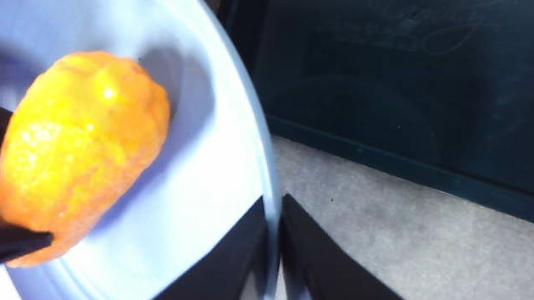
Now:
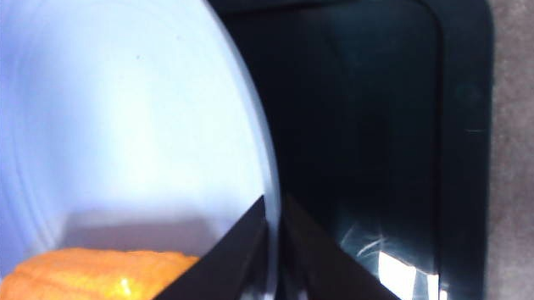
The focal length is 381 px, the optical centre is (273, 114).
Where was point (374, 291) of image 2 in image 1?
on the gripper
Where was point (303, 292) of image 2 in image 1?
on the gripper
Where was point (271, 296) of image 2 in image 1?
moved
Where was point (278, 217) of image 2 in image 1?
on the gripper
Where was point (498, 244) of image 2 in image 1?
out of view
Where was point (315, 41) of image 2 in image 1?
out of view
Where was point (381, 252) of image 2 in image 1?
out of view
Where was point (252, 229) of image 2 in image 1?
on the gripper
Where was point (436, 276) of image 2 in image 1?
out of view
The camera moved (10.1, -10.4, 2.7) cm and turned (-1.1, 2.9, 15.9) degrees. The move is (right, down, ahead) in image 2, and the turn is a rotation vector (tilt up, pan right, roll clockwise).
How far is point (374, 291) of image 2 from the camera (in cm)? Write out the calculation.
Same point in image 1: it moves with the camera, so can't triangulate
Depth by eye ≈ 7.0 cm
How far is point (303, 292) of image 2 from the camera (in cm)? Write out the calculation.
Same point in image 1: it moves with the camera, so can't triangulate
Depth by eye ≈ 8.0 cm
